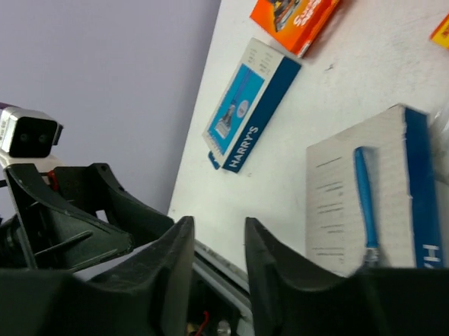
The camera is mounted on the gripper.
**State the lateral offset of the orange pack at pixel column 294, row 22 with respect to the gripper tips.**
right by 0.106 m

**How far does the hand have to reach forward to get level with the box at pixel column 264, row 74?**
about 0.312 m

**What's the sideways correction so the jaws line up with the box at pixel column 264, row 74?**
right by 0.067 m

**i need the depth for the orange pack at pixel column 294, row 22**
about 0.410 m

